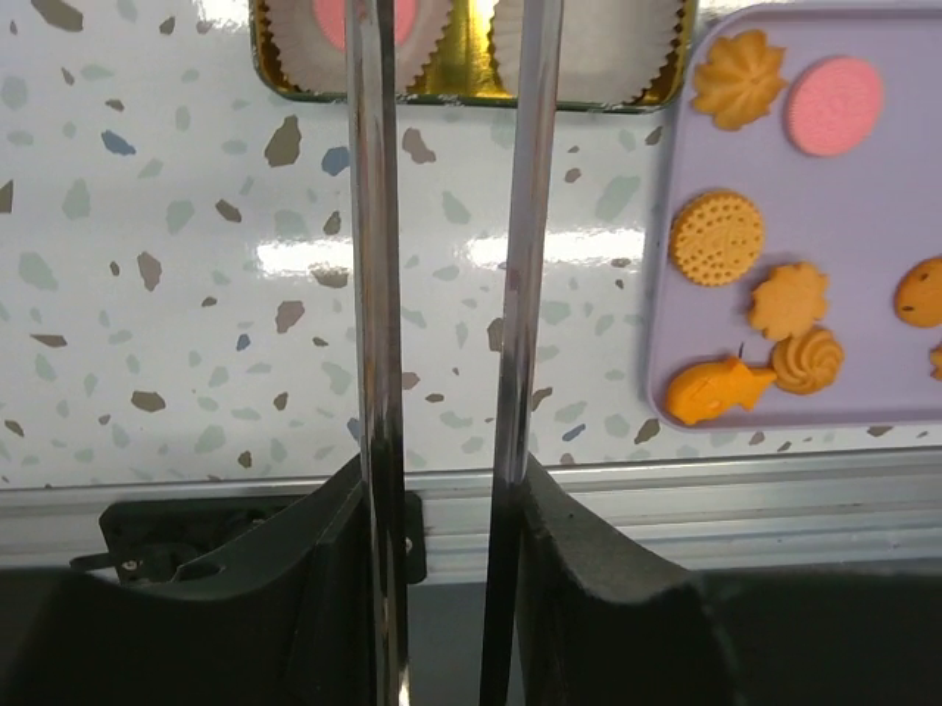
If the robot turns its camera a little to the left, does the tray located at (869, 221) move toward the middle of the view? No.
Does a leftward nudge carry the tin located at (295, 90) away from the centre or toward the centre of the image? Away from the centre.
